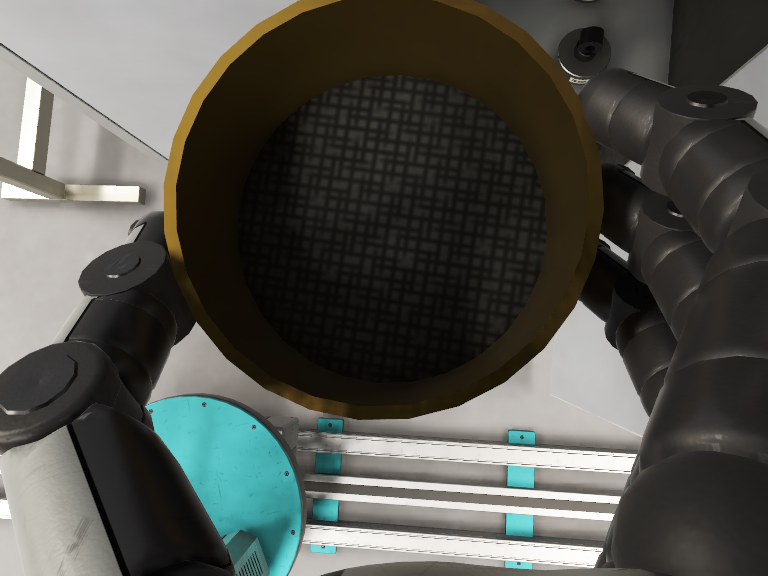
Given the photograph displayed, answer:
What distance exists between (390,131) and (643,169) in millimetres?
76

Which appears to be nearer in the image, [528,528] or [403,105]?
[403,105]

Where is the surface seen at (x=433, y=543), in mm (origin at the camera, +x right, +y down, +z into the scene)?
(108, 557, 1105)

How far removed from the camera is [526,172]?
151 millimetres

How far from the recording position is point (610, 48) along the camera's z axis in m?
0.73

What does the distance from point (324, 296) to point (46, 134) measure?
1339mm

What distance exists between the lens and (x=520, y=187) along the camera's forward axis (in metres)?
0.15

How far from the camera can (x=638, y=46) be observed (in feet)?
2.48

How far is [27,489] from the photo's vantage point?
0.239 feet

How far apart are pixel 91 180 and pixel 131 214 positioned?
0.14m

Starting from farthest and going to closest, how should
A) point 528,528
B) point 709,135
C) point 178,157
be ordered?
point 528,528 → point 178,157 → point 709,135

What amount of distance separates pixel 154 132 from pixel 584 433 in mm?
1077

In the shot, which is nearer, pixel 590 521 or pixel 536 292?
pixel 536 292

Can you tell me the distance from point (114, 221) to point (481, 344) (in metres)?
1.34

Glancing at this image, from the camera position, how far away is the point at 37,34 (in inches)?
23.83

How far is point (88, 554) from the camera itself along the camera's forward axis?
0.06 metres

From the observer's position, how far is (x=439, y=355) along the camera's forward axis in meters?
0.15

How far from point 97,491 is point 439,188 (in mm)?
116

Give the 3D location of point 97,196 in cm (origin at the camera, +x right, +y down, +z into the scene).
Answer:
(-70.6, -22.5, 124.9)

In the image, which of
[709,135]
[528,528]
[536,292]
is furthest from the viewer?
[528,528]

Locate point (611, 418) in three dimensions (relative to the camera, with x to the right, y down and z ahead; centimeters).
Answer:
(32.6, 18.7, 72.6)

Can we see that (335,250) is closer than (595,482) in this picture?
Yes

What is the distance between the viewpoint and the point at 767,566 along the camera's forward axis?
3.6 centimetres
